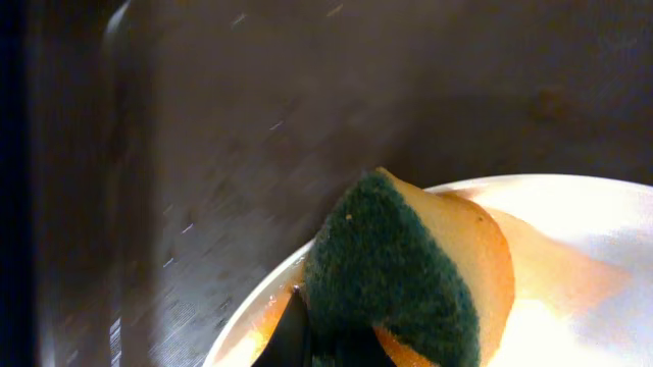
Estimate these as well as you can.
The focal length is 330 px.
Find the depth of point <533, 47>.
4 inches.
I want to know how far the plate at <571, 234> is from the camera.
Estimated at 4 inches.
How far does the sponge at <408, 275> lie from the point of view of this shot?
I'd say 3 inches.
From the camera, how far is point <97, 72>?
About 4 inches.
the camera and point <516, 323> more than 2 inches apart? (Y/N)
Y
Give me the range from the camera to point <166, 310>.
4 inches, roughly.
how far away is point <215, 248> from the camera in this shot
Roughly 4 inches from the viewpoint.
